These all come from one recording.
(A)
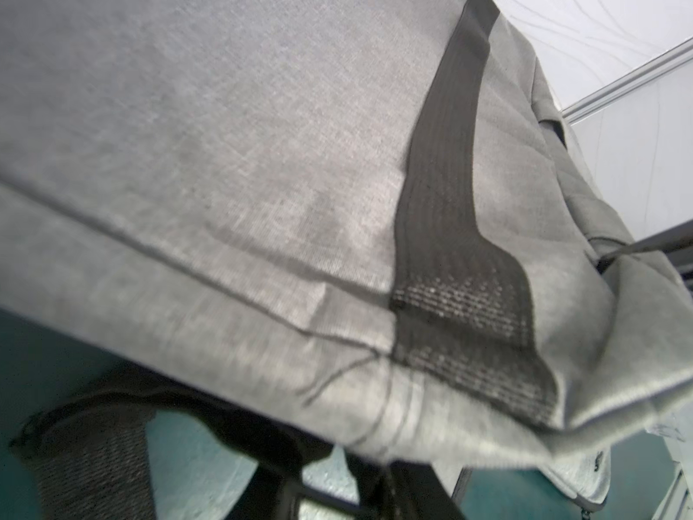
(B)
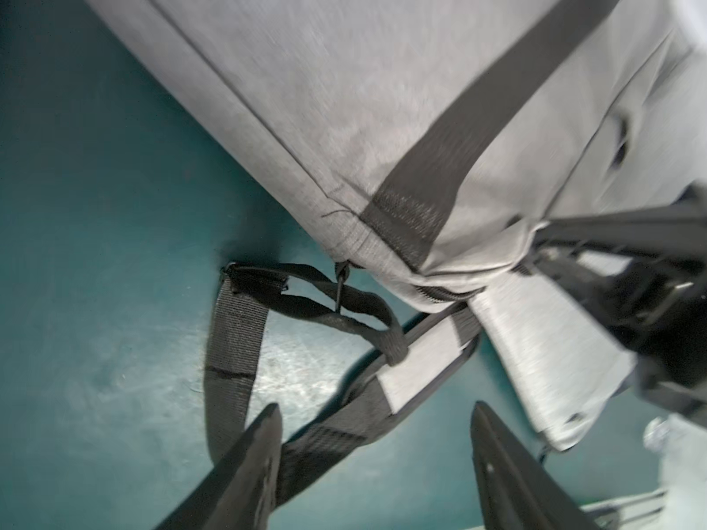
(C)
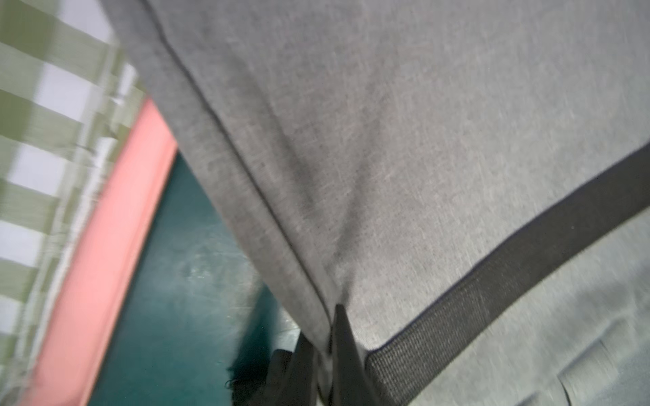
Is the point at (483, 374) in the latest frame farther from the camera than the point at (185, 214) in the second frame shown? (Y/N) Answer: N
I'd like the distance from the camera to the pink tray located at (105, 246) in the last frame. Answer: 15.0 cm
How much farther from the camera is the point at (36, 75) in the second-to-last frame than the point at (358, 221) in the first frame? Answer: 7.8 cm
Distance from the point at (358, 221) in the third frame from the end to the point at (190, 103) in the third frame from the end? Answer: 5.3 cm
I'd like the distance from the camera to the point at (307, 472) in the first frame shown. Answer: 17.5 cm
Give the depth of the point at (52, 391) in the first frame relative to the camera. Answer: 11.5 cm
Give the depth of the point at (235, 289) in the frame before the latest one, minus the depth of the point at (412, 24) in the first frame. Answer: 5.0 cm
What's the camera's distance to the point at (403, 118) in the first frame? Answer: 11.5 cm
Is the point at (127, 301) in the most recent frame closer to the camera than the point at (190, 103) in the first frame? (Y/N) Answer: N
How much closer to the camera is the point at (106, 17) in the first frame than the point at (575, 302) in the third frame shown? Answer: 6.4 cm
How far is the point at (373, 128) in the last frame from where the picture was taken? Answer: 9.5 cm
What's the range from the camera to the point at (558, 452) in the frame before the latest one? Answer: 33.8 cm
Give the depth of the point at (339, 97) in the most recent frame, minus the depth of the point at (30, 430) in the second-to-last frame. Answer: -8.2 cm
